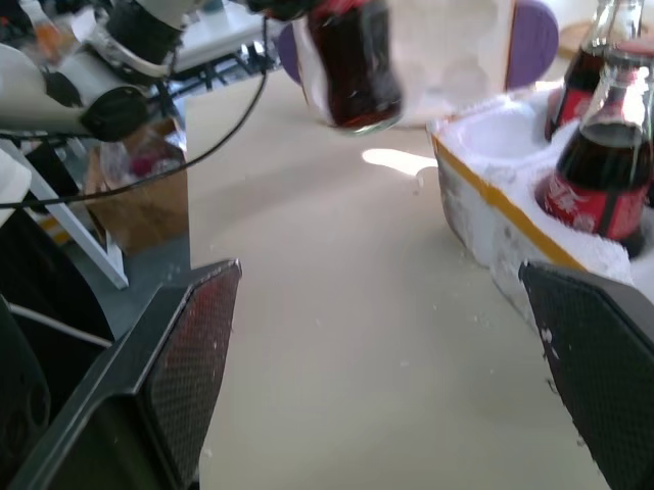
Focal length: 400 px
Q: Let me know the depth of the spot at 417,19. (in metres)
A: 0.436
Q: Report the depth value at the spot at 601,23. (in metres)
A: 0.278
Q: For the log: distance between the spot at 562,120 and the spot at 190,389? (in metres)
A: 0.346
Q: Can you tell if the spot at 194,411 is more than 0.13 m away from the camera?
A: no
